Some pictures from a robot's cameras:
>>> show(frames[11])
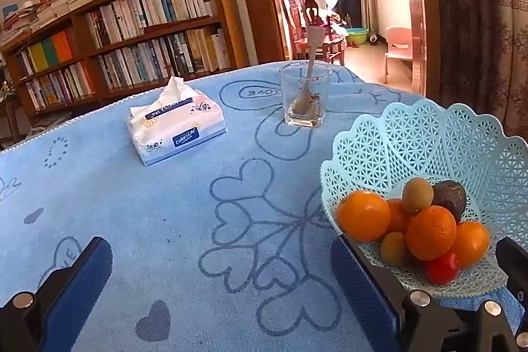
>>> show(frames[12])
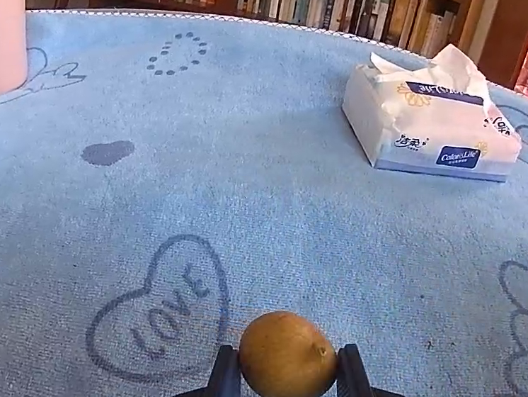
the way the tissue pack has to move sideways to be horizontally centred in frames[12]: left.
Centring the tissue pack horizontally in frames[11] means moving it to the right.
